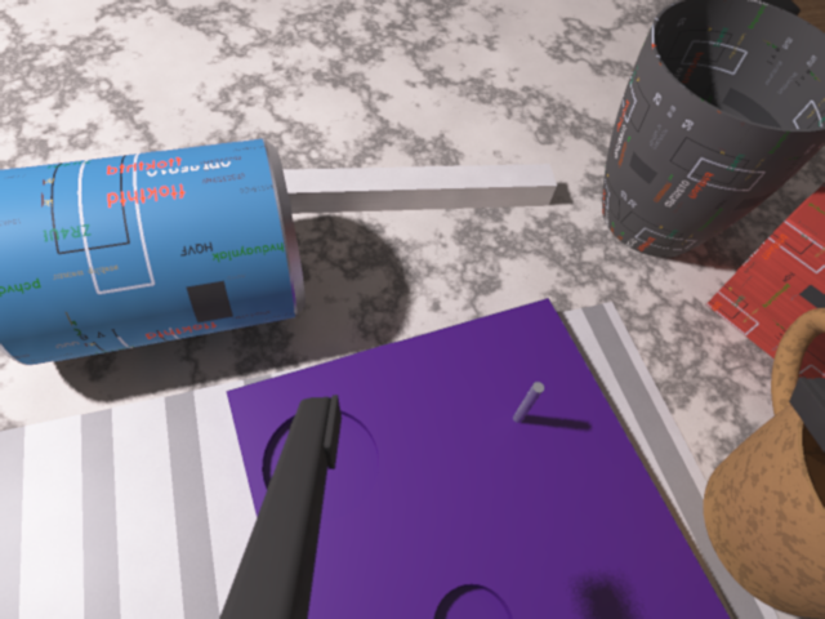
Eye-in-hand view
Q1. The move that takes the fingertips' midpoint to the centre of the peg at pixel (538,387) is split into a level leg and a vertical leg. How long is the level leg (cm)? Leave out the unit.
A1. 4.5

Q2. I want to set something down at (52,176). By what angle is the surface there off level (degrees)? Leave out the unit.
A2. 17

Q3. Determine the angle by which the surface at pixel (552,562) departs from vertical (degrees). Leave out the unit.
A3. 90

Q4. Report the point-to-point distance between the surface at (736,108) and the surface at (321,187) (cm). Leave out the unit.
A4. 20.7

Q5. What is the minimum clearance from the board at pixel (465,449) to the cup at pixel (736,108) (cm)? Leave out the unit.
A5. 5.9

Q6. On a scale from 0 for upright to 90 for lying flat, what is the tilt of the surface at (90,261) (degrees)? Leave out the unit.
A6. 51

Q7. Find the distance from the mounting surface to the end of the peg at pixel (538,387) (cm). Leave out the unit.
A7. 3.1

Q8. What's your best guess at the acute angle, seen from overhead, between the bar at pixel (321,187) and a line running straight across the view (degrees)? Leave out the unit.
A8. 7

